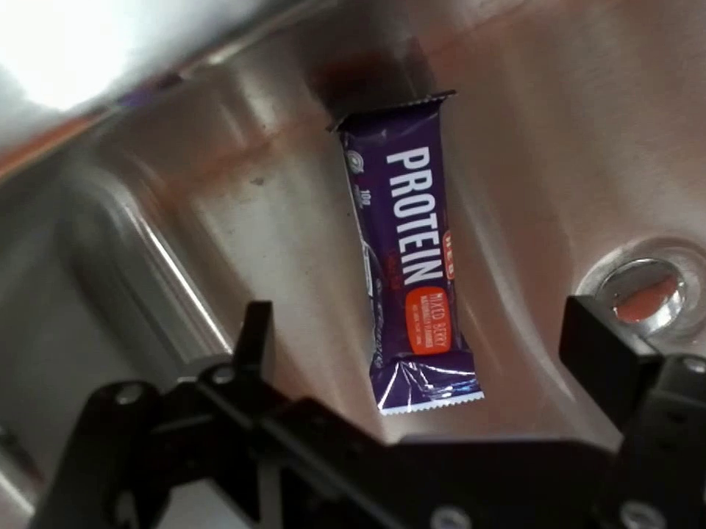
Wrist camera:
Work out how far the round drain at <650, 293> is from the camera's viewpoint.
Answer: 0.27 meters
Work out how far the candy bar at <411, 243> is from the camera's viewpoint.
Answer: 0.22 meters
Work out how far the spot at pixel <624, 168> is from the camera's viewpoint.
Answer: 0.24 meters
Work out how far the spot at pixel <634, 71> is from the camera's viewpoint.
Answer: 0.22 meters
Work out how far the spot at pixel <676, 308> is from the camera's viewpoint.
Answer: 0.27 meters
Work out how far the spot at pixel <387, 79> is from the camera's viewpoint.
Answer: 0.22 meters
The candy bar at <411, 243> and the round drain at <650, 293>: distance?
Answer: 0.13 meters
